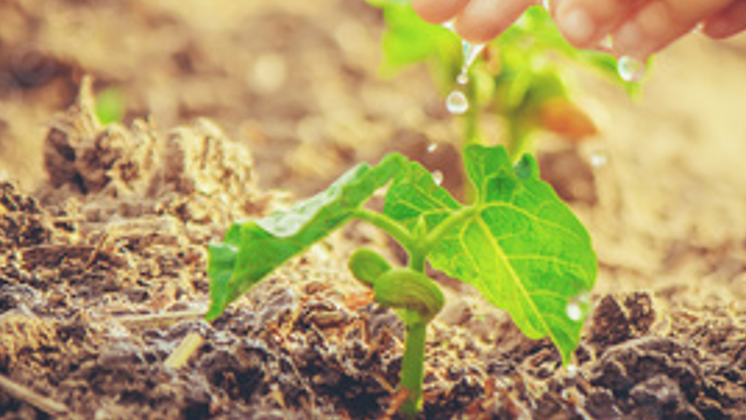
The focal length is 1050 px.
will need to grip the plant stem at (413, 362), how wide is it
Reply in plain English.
My estimate is 5 millimeters.
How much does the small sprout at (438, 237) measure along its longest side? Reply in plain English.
Looks like 97 millimeters.
